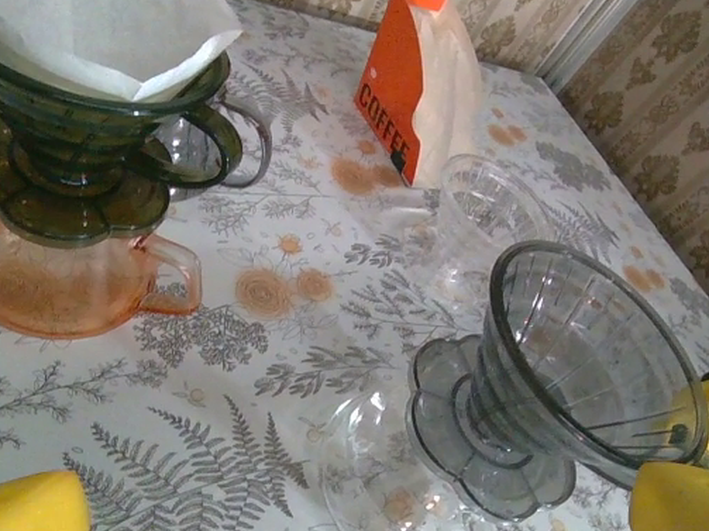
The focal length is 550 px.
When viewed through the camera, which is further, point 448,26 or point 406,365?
point 448,26

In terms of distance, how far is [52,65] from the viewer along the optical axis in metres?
0.175

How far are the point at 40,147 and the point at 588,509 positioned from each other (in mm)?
409

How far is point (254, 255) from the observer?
0.395 m

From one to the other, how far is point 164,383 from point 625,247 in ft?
1.894

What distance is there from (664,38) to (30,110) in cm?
87.5

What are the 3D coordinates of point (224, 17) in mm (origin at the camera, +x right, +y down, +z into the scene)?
(-53, -100, 225)

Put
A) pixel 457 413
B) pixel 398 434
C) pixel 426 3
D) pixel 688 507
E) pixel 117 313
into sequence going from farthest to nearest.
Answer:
pixel 426 3 → pixel 398 434 → pixel 117 313 → pixel 457 413 → pixel 688 507

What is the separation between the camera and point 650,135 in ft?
2.699

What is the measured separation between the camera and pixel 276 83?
54.5cm

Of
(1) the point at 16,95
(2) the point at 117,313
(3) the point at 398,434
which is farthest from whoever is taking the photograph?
(3) the point at 398,434

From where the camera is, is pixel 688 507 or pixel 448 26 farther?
pixel 448 26

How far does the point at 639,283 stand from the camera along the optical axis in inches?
24.91

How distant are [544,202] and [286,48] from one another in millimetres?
339

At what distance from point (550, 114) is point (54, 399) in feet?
2.514

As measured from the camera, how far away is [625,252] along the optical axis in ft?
2.177

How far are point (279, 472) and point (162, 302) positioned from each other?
0.125 meters

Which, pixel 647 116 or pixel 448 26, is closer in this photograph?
pixel 448 26

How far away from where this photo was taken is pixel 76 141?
0.208m

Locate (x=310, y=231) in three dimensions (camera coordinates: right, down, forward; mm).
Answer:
(-35, -26, 436)

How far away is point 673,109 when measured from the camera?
79.6cm

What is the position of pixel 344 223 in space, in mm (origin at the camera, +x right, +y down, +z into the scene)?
(-8, -35, 462)

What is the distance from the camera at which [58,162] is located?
227 mm
